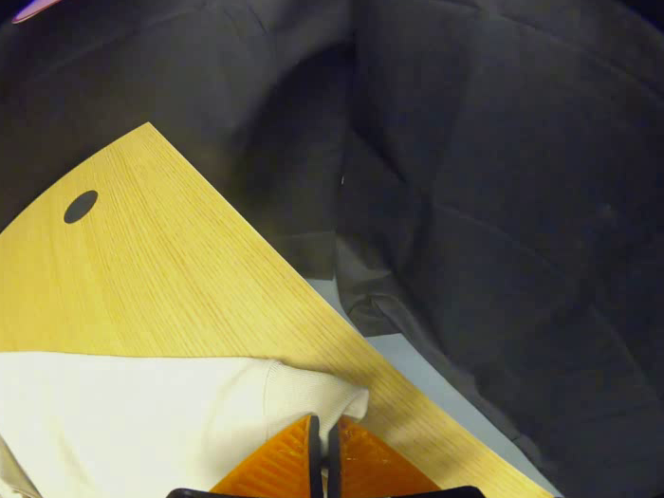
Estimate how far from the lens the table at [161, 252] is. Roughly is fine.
Somewhere near 22 cm.
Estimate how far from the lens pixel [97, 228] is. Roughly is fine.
Somewhere near 25 cm.
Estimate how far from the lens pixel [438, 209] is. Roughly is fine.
Somewhere near 45 cm.
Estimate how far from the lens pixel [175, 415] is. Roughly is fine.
Somewhere near 14 cm.
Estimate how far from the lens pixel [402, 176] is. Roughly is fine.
Somewhere near 48 cm.
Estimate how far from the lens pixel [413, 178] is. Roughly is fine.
Somewhere near 47 cm.
